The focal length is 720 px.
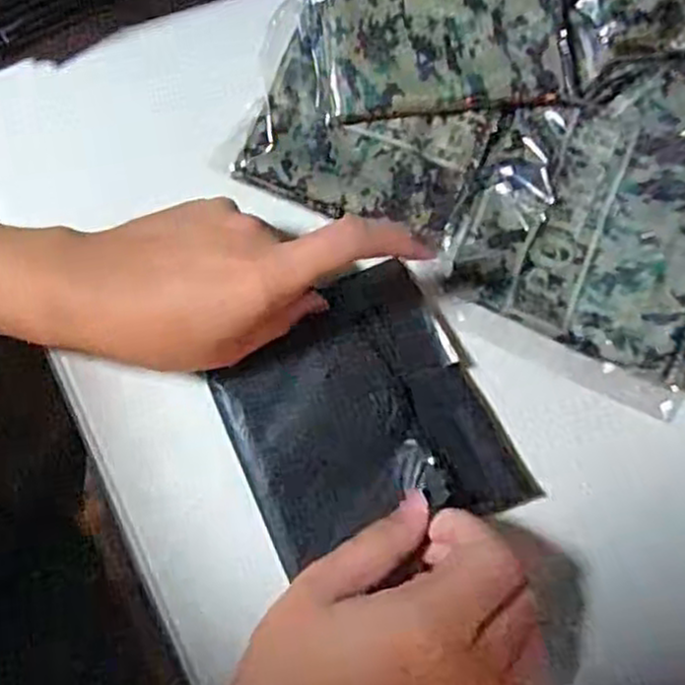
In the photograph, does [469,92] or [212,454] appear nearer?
[469,92]

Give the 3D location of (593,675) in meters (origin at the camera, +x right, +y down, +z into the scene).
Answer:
(0.100, 0.138, 0.401)

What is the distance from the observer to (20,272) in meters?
0.316

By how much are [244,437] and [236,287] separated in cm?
8.1

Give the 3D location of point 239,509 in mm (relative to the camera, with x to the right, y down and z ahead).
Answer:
(-84, 120, 583)

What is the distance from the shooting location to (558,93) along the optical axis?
0.417 m

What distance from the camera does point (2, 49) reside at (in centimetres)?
38.5

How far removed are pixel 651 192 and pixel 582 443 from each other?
0.134m

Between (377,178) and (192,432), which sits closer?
(377,178)

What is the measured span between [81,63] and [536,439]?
1.097 feet

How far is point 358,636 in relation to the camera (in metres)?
0.331

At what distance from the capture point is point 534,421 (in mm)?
431

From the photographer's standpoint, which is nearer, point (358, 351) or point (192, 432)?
point (358, 351)

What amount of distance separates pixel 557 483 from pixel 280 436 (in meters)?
0.142

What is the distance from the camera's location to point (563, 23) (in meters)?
0.410

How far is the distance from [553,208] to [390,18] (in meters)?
0.139

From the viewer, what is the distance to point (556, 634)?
403 millimetres

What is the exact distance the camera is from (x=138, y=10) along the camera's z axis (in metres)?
0.415

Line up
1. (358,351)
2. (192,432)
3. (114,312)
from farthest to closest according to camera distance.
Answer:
(192,432)
(358,351)
(114,312)

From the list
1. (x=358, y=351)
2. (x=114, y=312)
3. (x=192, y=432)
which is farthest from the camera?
(x=192, y=432)

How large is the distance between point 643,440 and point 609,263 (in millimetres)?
90

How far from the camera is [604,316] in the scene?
43.3 cm

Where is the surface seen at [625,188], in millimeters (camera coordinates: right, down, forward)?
(144, -87, 426)
